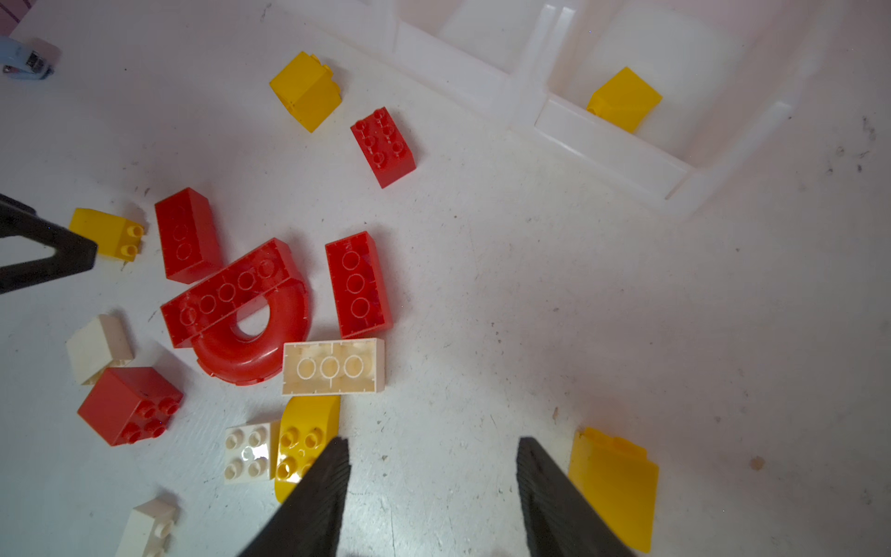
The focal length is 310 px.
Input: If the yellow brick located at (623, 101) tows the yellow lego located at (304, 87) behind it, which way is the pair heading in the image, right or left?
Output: right
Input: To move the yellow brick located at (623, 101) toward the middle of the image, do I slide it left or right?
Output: left
